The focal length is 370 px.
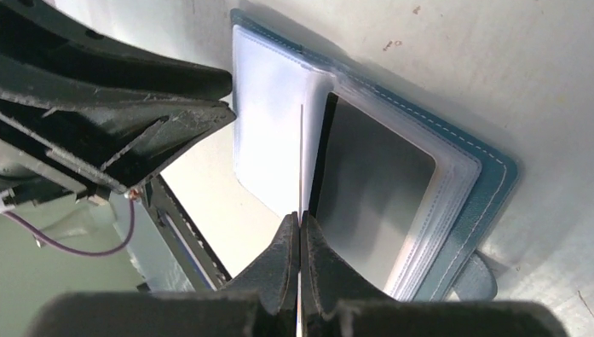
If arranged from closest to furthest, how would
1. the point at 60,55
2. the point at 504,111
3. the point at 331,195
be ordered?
the point at 504,111 < the point at 331,195 < the point at 60,55

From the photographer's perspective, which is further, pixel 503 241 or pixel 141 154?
pixel 141 154

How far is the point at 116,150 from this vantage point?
20.9 cm

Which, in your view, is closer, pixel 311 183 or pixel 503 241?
pixel 503 241

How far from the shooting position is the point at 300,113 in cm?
16.6

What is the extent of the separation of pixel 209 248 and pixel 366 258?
26.3 centimetres

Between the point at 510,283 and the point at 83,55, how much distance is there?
0.222m

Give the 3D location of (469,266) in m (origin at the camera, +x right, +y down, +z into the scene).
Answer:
(0.063, 0.036, 0.131)

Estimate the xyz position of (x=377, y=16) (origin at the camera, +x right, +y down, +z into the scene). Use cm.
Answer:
(2.9, -5.4, 13.1)

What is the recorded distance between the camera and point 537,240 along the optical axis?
111mm

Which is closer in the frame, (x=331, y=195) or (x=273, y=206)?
(x=331, y=195)

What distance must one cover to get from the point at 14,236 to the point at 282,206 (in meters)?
1.172

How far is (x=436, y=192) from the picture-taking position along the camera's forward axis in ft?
0.403

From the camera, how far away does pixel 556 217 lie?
0.343 ft

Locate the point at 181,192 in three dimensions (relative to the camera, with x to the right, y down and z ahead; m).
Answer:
(-0.126, 0.026, 0.402)

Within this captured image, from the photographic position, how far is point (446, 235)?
12.8cm

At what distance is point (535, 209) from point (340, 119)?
0.248 feet

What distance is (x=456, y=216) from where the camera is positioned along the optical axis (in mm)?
122

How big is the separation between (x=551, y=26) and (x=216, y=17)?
6.94 inches

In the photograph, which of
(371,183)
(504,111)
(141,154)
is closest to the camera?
(504,111)

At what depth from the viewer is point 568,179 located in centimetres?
9.9

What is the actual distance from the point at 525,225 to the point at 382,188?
50mm

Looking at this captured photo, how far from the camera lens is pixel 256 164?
210mm
